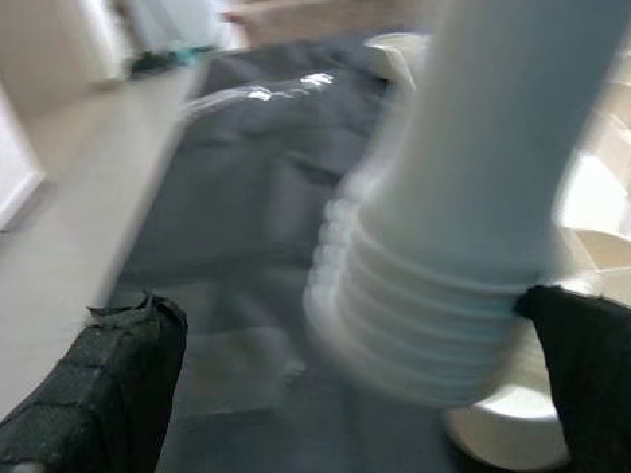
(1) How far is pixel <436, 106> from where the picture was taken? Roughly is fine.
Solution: Approximately 10 centimetres.
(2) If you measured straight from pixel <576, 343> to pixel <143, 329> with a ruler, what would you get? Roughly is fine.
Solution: approx 7 centimetres
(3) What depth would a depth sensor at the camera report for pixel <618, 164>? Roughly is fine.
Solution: It's 34 centimetres away.
